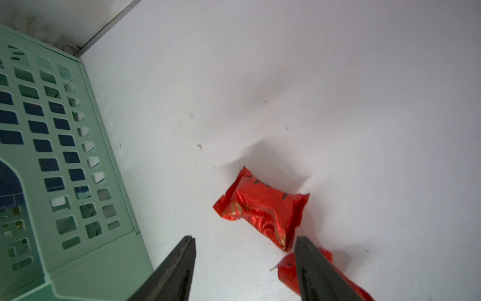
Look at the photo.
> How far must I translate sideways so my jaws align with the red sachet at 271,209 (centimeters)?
Should be 2.5 centimeters right.
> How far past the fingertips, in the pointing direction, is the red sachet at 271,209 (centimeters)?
Still 4.0 centimeters.
